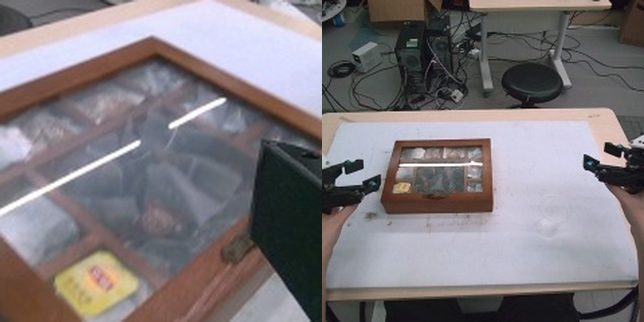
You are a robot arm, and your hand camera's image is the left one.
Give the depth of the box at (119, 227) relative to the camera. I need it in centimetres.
23.0

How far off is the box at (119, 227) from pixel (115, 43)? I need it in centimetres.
34.4

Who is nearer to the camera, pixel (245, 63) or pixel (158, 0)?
pixel (245, 63)

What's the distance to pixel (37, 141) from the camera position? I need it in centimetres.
26.8

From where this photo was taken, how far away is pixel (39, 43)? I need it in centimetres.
52.4

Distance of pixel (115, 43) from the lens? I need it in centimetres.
52.5

